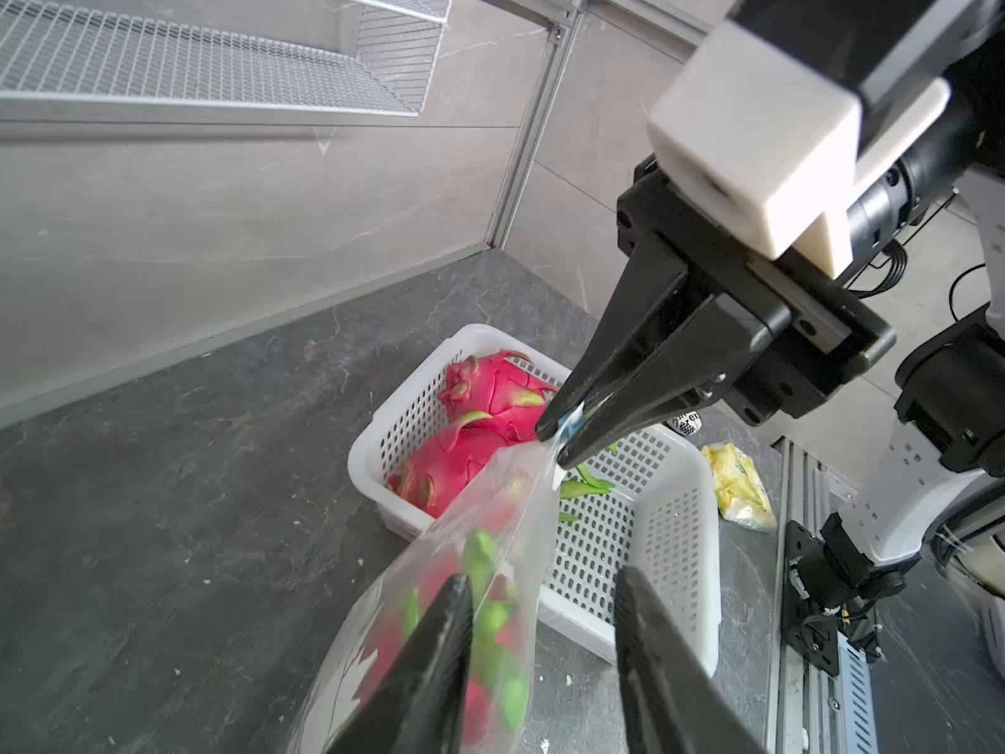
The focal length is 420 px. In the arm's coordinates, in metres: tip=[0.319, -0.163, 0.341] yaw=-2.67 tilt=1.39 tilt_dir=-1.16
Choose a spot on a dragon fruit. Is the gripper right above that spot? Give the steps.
Dragon fruit: at (488, 386)
Spot straight below the gripper: below the image
Gap right in the image ≈ 0.011 m
Gap up in the image ≈ 0.293 m
Image right, in the arm's axes = (cos(yaw), sin(yaw)) = (cos(-2.67), sin(-2.67)) = (-0.891, -0.454)
Image up, in the arm's axes = (-sin(yaw), cos(yaw)) = (0.454, -0.891)
Move = gap right · image right + gap up · image up = 0.011 · (-0.891, -0.454) + 0.293 · (0.454, -0.891) = (0.123, -0.266) m
Goal = tip + move = (0.319, -0.163) + (0.123, -0.266) = (0.442, -0.429) m
Length of the move = √(0.123² + (-0.266)²) = 0.293 m
Lined up (within 0.02 m)? 0.293 ≥ 0.02, so no
